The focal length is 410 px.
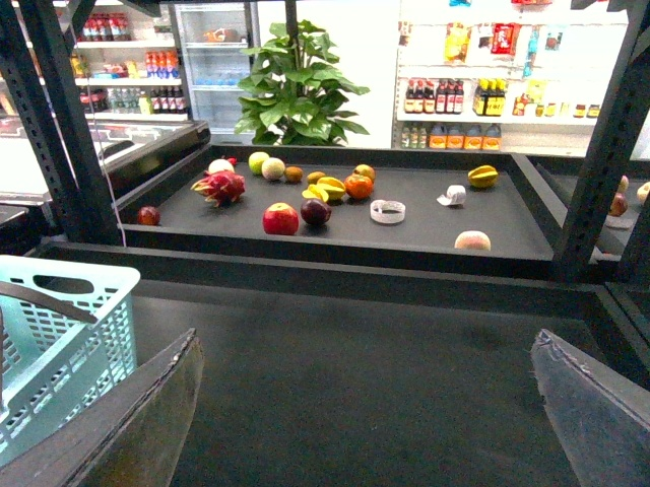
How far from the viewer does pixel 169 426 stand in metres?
0.082

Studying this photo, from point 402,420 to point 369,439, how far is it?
5.9 cm

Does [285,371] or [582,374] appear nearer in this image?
[582,374]

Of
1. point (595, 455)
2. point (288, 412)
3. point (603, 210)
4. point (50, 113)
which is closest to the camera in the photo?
point (595, 455)

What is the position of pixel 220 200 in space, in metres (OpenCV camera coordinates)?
(-0.314, -0.145, 1.218)

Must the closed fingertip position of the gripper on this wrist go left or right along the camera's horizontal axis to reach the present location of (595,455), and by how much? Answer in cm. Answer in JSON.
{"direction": "right", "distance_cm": 4.5}

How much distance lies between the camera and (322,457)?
541 millimetres

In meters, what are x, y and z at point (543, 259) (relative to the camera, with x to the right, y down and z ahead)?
(0.442, 0.022, 0.813)

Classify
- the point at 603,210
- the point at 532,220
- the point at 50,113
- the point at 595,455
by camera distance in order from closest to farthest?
the point at 595,455 → the point at 603,210 → the point at 50,113 → the point at 532,220

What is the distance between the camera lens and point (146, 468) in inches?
2.98

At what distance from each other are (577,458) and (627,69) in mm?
677

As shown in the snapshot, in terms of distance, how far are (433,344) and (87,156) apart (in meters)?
0.799

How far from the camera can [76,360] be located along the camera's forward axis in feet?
1.600

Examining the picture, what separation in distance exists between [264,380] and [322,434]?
0.135 m

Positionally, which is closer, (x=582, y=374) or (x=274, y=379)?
(x=582, y=374)

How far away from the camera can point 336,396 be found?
624mm

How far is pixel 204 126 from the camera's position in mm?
1576

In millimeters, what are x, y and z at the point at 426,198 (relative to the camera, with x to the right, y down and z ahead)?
(313, -155, 1257)

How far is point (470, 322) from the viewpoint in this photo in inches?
29.75

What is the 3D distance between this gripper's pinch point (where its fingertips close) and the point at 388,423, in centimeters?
54.1

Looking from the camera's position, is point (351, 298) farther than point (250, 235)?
No

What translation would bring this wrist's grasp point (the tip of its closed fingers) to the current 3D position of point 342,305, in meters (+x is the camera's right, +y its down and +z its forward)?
(0.027, 0.092, 0.704)

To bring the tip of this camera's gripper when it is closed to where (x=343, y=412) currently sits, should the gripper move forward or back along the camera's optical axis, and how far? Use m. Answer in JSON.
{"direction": "forward", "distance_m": 0.499}

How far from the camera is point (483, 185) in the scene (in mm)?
1305

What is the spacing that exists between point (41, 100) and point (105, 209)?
24.8 cm

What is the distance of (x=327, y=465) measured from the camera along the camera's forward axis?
53.2 centimetres

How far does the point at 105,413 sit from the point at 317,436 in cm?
55.1
